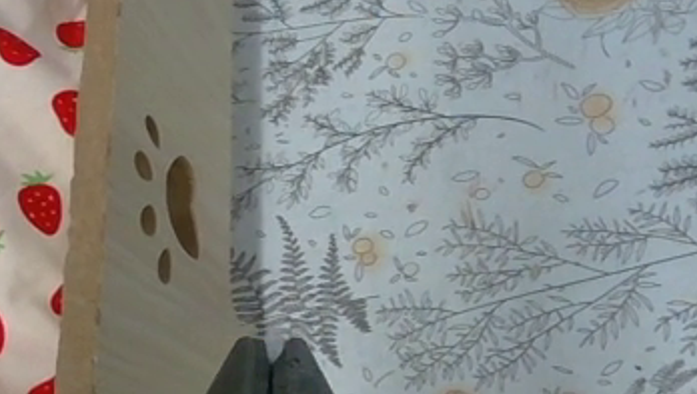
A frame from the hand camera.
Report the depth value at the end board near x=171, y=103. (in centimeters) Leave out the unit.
30.8
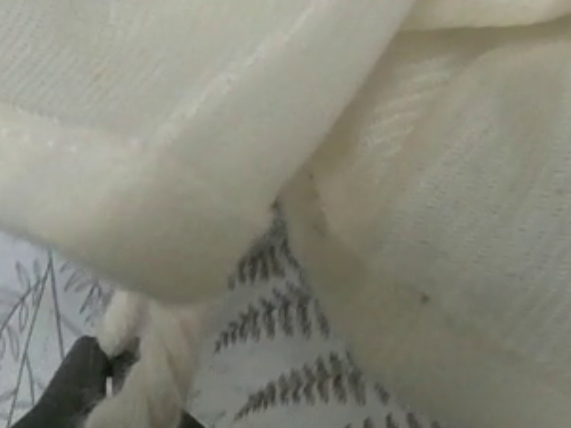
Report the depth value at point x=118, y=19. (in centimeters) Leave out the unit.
8.2
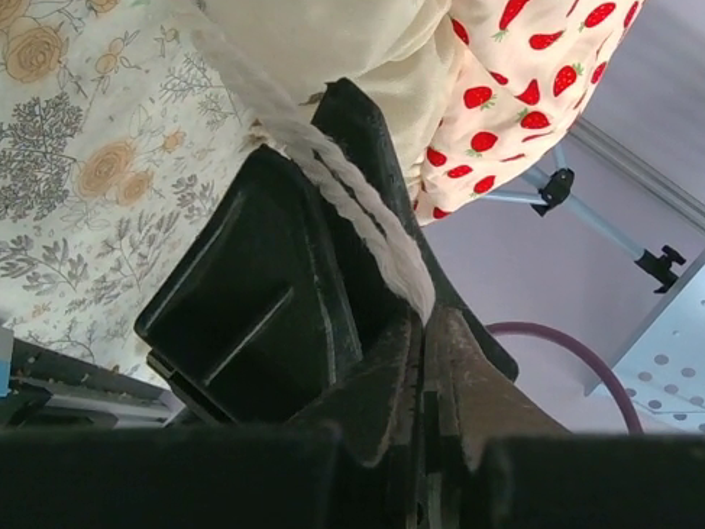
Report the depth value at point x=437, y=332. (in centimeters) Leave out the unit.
11.7
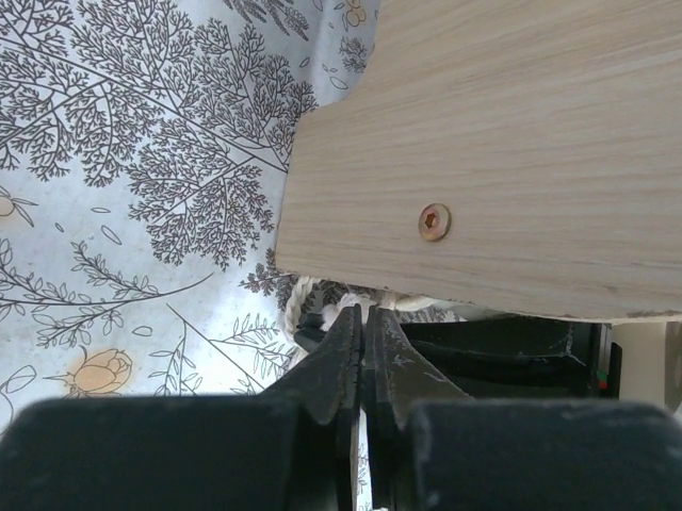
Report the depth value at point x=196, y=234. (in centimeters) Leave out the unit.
19.6
